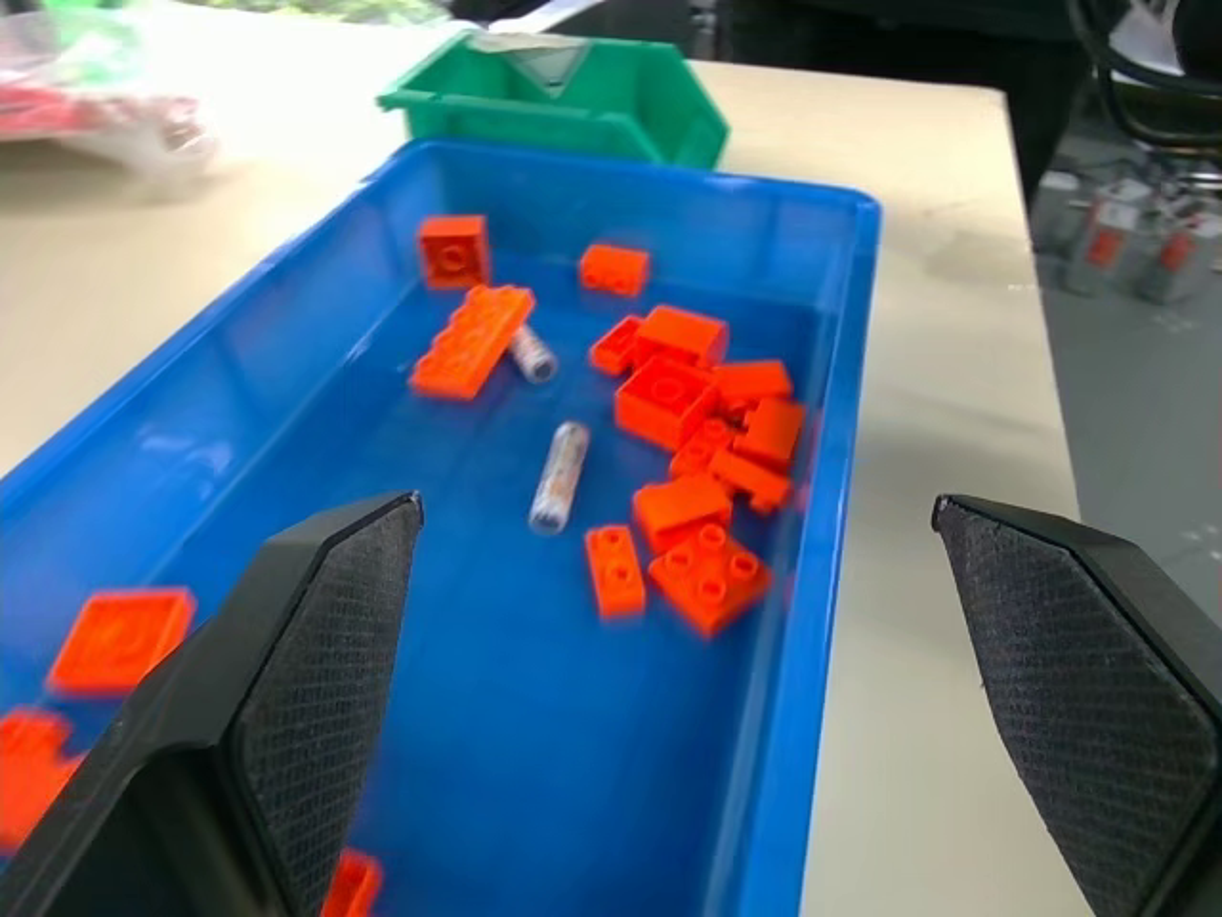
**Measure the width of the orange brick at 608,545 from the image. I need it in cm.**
Something like 1.4 centimeters.

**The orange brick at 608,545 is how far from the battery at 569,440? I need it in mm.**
Close to 49 millimeters.

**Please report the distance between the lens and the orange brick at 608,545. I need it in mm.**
Estimated at 239 millimeters.

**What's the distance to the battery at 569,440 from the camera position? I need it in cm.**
It's about 27.1 centimeters away.

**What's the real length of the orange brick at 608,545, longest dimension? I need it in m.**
It's 0.030 meters long.

